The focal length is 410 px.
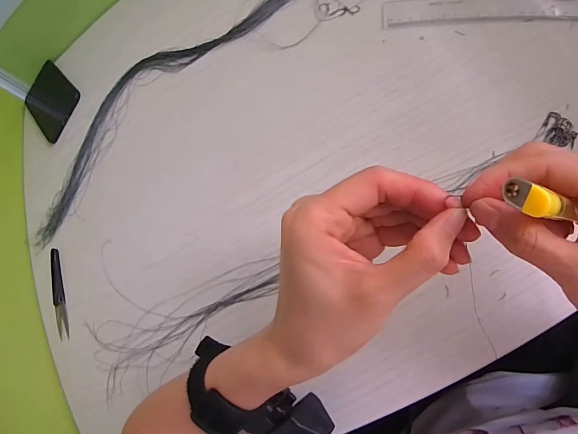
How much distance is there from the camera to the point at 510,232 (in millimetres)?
153

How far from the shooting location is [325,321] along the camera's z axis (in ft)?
0.599

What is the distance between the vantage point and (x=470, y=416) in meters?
0.334

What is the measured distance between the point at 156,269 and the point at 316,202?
245 mm

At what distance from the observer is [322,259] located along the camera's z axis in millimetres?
179

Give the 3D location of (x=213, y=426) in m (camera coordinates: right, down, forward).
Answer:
(-0.057, 0.130, 0.236)

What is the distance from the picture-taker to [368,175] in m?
0.180

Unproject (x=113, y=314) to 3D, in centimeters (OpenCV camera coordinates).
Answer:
(-19.0, 9.7, 39.2)

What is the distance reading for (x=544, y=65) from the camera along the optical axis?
266mm

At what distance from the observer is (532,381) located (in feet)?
1.139

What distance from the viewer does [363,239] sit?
8.32 inches

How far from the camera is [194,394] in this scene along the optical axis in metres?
0.241

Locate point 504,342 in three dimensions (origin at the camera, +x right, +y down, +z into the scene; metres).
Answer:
(0.142, 0.089, 0.243)
